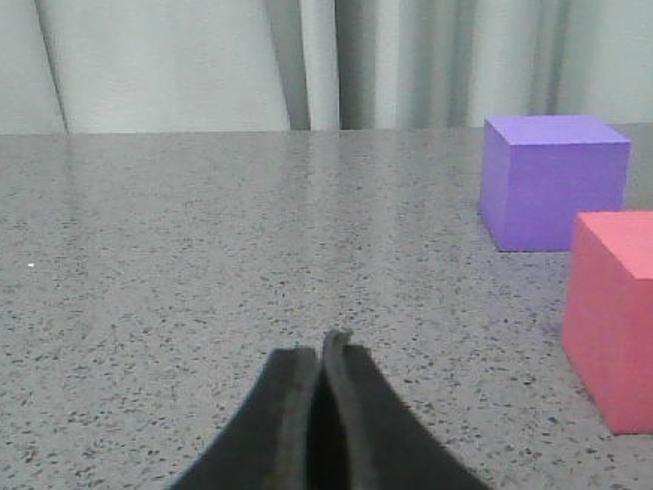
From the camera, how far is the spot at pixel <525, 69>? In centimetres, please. 64.1 centimetres.
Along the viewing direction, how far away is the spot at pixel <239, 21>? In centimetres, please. 61.3 centimetres.
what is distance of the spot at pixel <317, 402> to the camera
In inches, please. 4.1 inches.
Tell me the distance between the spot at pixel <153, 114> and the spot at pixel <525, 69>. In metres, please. 0.329 metres.
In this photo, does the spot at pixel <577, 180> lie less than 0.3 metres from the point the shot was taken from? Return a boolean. False
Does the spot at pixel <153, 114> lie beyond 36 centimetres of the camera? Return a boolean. True
